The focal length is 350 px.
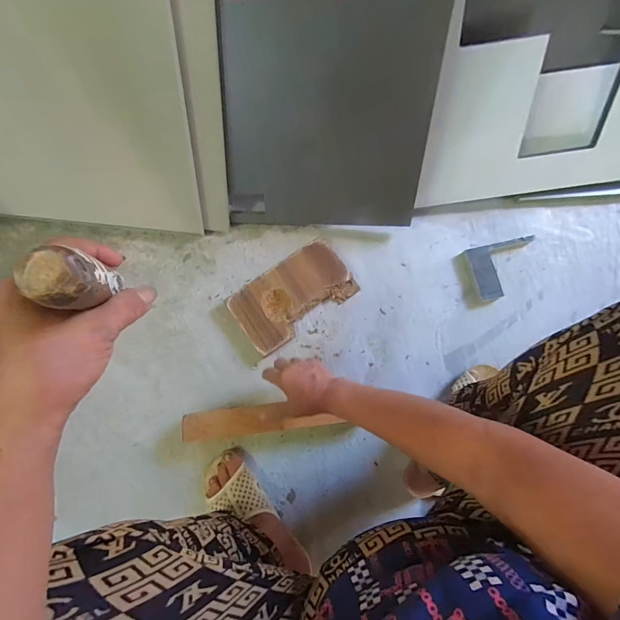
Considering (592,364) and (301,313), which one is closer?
(592,364)

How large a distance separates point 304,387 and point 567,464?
0.948 ft

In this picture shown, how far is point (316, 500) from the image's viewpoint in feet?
1.899

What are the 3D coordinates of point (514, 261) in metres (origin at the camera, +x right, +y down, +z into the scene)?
(0.384, -0.091, 0.672)

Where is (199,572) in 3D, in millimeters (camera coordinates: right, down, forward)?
(-90, 212, 281)

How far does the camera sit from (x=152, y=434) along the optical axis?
59.7cm

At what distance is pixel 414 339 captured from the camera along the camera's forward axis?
2.109 ft

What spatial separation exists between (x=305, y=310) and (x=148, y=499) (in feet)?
1.318

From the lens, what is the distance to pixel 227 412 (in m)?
0.555

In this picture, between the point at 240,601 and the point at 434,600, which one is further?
the point at 240,601

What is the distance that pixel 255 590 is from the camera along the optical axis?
306 millimetres

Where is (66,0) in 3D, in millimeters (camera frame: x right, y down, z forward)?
(-358, -455, 509)

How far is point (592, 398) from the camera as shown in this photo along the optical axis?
11.71 inches

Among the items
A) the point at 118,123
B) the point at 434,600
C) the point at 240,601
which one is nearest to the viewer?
the point at 434,600

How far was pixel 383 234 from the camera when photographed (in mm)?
681

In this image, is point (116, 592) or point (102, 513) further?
point (102, 513)

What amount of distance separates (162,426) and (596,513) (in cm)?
58.6

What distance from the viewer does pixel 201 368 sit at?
0.625m

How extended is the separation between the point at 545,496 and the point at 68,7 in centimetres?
81.2

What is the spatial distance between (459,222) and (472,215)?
2.7 centimetres

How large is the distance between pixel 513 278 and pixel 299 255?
402mm

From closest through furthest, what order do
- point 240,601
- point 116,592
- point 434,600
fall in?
point 434,600
point 116,592
point 240,601

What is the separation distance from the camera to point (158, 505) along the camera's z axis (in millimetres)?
549
